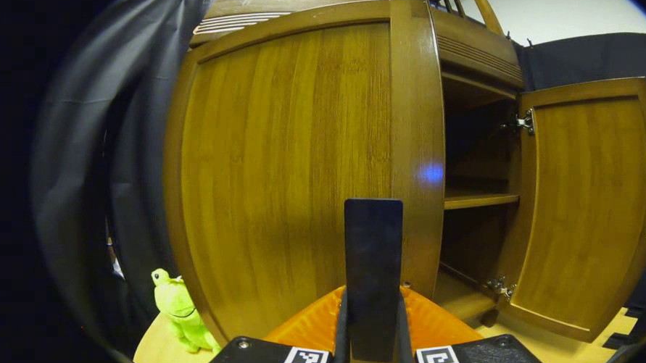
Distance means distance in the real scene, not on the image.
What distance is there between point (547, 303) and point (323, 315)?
381 mm

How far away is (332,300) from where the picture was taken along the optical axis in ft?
0.363

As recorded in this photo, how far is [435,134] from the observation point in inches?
5.10

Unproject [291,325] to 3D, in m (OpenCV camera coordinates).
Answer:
(-0.018, 0.072, 0.085)

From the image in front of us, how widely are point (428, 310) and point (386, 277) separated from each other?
2.9cm

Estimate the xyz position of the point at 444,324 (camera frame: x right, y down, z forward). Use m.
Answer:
(0.049, 0.071, 0.072)

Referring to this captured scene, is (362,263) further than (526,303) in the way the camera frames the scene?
No

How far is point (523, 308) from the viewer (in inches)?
8.97

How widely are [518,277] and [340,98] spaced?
42.4 centimetres

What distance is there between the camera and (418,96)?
0.131 m

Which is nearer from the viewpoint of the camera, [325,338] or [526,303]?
[325,338]

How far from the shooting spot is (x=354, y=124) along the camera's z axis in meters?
0.146

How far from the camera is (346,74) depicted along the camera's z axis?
5.72 inches

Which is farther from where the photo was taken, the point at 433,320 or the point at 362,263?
the point at 362,263

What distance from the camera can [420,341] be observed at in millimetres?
63

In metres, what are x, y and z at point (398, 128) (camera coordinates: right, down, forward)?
(0.046, -0.038, 0.136)

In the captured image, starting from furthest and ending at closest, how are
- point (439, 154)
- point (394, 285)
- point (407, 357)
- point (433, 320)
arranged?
point (439, 154) > point (394, 285) > point (433, 320) > point (407, 357)

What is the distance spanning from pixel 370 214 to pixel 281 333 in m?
0.075

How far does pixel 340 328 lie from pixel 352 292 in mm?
26

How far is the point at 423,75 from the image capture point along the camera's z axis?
5.07 inches

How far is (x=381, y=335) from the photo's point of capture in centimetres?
10.0

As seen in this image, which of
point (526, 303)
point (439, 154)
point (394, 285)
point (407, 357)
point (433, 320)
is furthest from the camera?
point (526, 303)

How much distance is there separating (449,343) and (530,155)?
1.192 ft
